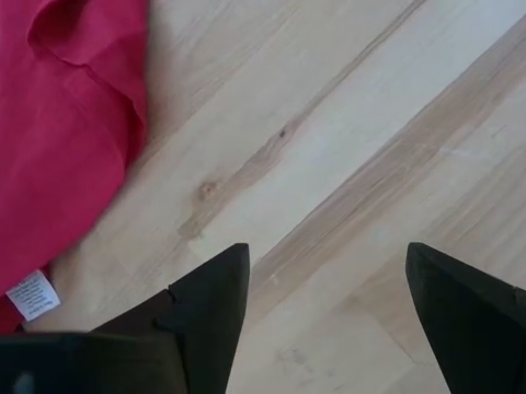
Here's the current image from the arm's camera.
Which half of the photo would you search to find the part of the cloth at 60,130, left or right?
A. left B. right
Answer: A
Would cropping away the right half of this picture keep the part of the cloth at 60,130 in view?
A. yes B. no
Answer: A
